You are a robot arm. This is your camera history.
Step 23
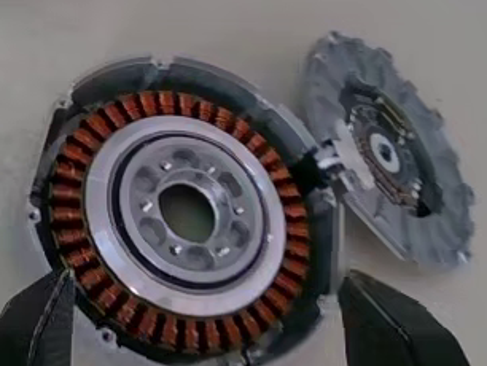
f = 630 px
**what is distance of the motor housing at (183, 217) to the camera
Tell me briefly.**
Looks like 18.2 cm.

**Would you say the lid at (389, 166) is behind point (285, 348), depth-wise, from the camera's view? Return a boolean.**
True

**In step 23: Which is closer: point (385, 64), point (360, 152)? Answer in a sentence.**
That would be point (360, 152).

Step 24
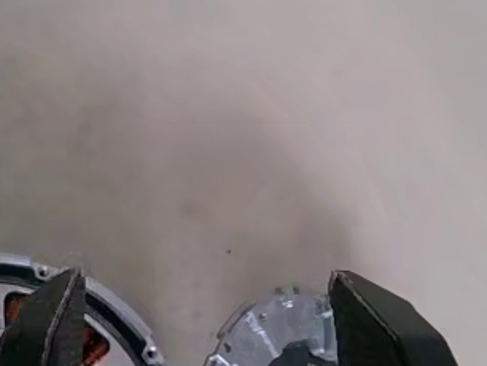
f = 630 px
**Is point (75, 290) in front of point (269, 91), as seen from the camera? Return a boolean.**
True

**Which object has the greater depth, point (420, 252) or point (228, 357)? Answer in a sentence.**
Point (420, 252) is the farther one.

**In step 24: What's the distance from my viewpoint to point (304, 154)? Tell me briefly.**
Roughly 24.3 cm from the viewpoint.

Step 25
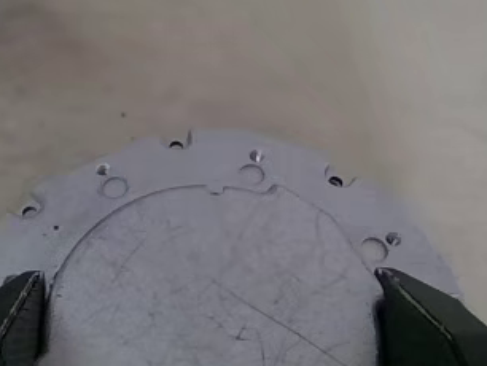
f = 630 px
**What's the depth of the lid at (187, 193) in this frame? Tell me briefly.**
Around 11.2 cm.

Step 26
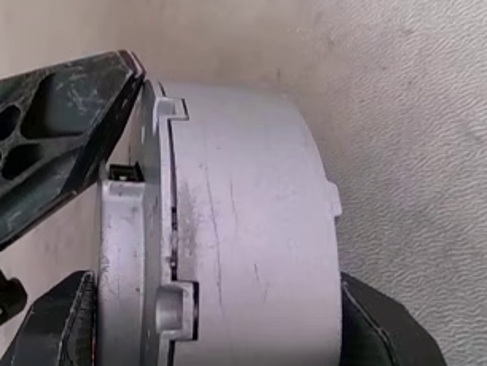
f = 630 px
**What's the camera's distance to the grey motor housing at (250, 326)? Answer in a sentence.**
I'd estimate 8.1 cm.

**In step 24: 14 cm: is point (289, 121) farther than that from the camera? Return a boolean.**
True

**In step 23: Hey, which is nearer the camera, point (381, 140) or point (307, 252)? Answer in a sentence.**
Point (307, 252) is the nearer one.

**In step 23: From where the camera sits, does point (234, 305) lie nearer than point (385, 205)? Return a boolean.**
True

